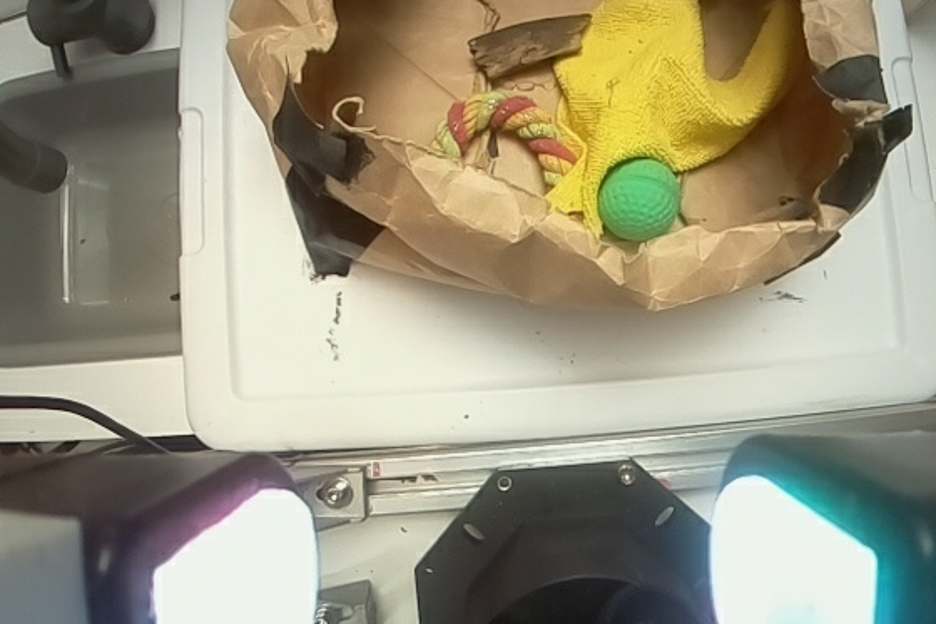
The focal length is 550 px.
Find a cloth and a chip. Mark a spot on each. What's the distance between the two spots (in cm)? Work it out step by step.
Cloth: pixel (676, 76), depth ≈ 25.1 cm
Chip: pixel (527, 44), depth ≈ 27.5 cm
Gap across the image ≈ 7.2 cm
Depth gap = 27.5 - 25.1 = 2.4 cm
Distance = sqrt(gap across the image^2 + depth gap^2) = sqrt(7.2^2 + 2.4^2) = 7.6 cm
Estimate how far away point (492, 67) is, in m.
0.28
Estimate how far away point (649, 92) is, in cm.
25.2
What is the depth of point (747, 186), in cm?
28.3
